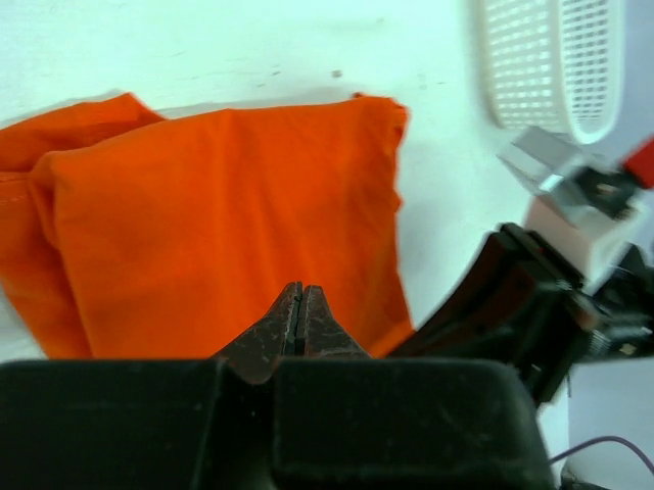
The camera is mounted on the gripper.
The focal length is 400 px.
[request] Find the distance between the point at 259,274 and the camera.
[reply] 22.8 cm
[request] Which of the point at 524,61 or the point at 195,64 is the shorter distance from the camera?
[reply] The point at 195,64
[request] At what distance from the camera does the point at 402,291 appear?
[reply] 30.3 cm
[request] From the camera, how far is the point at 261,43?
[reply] 24.7 cm
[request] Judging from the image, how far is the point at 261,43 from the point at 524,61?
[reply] 28.9 cm
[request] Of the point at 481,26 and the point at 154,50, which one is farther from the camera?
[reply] The point at 481,26
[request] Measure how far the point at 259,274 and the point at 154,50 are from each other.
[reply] 12.9 cm
